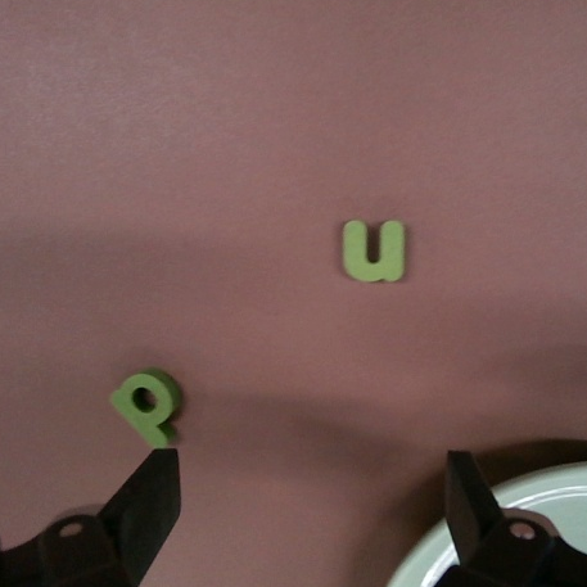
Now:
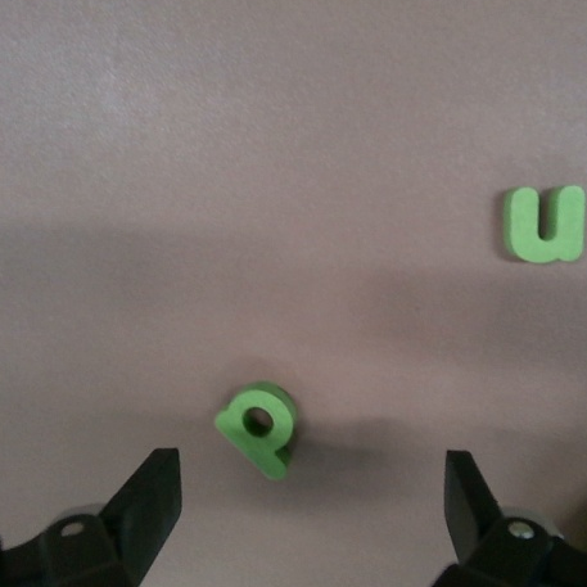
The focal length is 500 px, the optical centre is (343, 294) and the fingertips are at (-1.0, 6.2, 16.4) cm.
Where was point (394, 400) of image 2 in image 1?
[257, 388]
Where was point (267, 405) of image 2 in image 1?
[152, 386]
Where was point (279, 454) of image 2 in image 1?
[161, 427]
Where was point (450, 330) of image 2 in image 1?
[301, 333]
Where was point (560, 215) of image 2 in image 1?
[383, 244]
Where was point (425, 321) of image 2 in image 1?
[281, 324]
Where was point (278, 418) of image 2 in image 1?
[160, 397]
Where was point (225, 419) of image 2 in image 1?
[118, 396]
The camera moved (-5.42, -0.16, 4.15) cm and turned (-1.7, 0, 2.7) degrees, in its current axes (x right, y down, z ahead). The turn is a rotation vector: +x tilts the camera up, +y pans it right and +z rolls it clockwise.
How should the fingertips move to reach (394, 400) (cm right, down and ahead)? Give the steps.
Match in image 1: (257, 388)
Lens distortion: small
Without the rotation = (257, 388) rotated by (1.7, 0, -2.7) degrees = (262, 377)
Shift in x = 262 − 394 = -132 px
Pixels from centre = 262 − 343 = -81 px
Depth = (focal length × move right − pixels from centre × move ahead) / shift = (500 × (-5.42) − (-81) × 4.15) / (-132) = (-2710 − (-336.15)) / (-132) = -2373.85 / (-132) = 18.0 cm
Right of the camera = (x − centre x) × depth / focal length = (394 − 343) × 18.0 / 500 = 1.8 cm
Down from the camera = (y − centre y) × depth / focal length = (400 − 294) × 18.0 / 500 = 3.8 cm
Offset = (right, down, depth) − fingertips = (1.8, 3.8, 18.0) − (-1.0, 6.2, 16.4) = (2.8, -2.4, 1.6) cm
Between the fingers? no
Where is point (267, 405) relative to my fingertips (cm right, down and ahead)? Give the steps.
Match in image 1: (152, 386)
Lens distortion: small
Without the rotation = (152, 386) rotated by (1.7, 0, -2.7) degrees = (157, 380)
Shift in x = 157 − 267 = -110 px
Pixels from centre = 157 − 343 = -186 px
Depth = (focal length × move right − pixels from centre × move ahead) / shift = (500 × (-5.42) − (-186) × 4.15) / (-110) = (-2710 − (-771.9)) / (-110) = -1938.1 / (-110) = 17.6 cm
Right of the camera = (x − centre x) × depth / focal length = (267 − 343) × 17.6 / 500 = -2.7 cm
Down from the camera = (y − centre y) × depth / focal length = (405 − 294) × 17.6 / 500 = 3.9 cm
Offset = (right, down, depth) − fingertips = (-2.7, 3.9, 17.6) − (-1.0, 6.2, 16.4) = (-1.7, -2.3, 1.2) cm
Between the fingers? no
